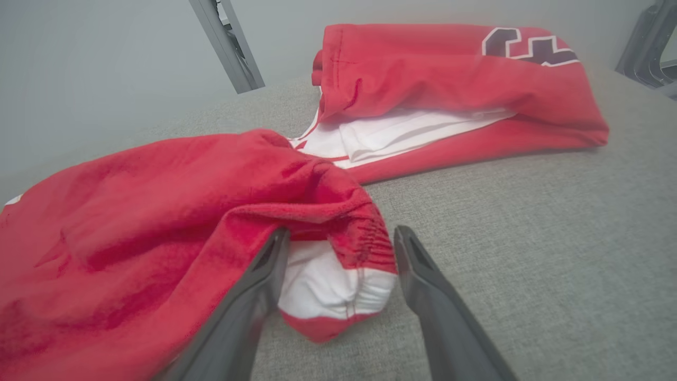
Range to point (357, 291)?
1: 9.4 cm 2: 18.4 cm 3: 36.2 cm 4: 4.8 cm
1
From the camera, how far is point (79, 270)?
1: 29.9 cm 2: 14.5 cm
2
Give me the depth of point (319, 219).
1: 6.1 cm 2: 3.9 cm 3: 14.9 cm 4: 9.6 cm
4
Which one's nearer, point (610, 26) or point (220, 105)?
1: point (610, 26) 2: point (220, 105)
2
